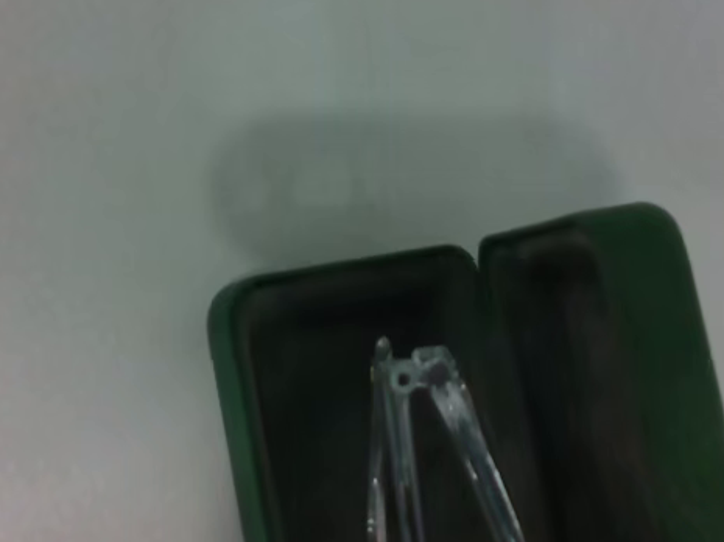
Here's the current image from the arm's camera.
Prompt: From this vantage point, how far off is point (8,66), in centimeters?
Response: 20cm

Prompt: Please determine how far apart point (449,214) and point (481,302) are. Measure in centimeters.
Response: 4cm

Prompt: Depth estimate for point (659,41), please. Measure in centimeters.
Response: 28cm

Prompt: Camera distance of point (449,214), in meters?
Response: 0.24m

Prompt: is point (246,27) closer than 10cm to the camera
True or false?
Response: False

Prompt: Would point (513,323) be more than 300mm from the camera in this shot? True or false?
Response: False

